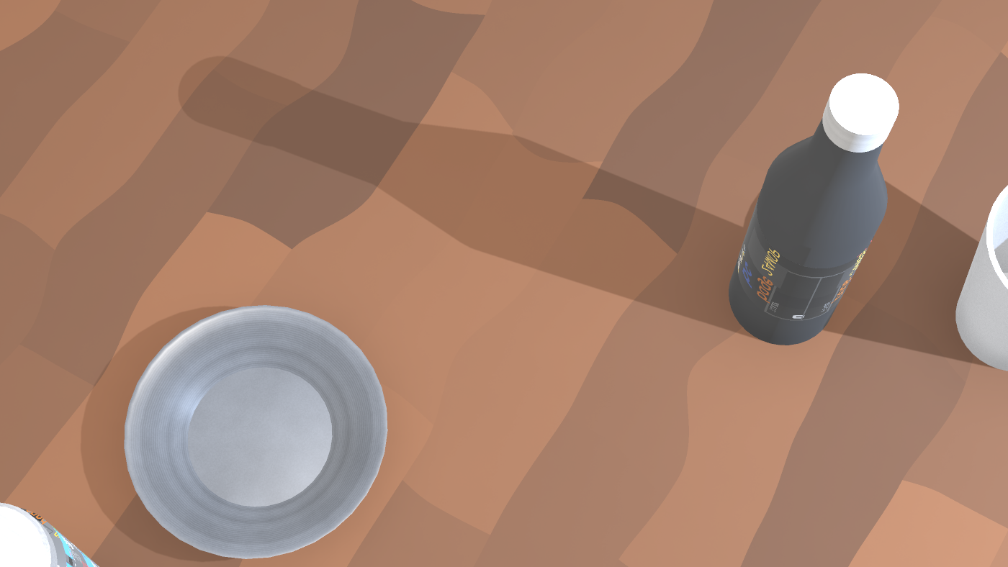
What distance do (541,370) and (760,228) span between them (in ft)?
0.53

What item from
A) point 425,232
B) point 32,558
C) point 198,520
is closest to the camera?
point 32,558

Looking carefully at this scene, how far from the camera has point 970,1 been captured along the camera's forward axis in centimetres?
98.9

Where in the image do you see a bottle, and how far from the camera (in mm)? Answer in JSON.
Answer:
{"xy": [815, 217], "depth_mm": 767}

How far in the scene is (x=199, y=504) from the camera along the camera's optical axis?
86.8cm

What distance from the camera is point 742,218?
938 mm

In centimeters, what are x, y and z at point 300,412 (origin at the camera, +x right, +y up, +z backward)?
(-11.1, -7.1, -89.2)

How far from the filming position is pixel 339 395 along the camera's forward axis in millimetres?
890

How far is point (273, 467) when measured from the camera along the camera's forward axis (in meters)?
0.88

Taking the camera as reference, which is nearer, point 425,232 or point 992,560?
point 992,560

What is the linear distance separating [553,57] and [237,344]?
0.26 m

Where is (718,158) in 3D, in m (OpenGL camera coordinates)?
(0.125, 0.073, -0.952)

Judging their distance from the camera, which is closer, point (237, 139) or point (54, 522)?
point (54, 522)

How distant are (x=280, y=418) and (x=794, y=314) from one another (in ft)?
0.93

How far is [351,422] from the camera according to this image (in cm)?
88.3

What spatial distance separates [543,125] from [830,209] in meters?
0.24

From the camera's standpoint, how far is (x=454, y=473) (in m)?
0.88

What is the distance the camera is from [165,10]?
38.96 inches
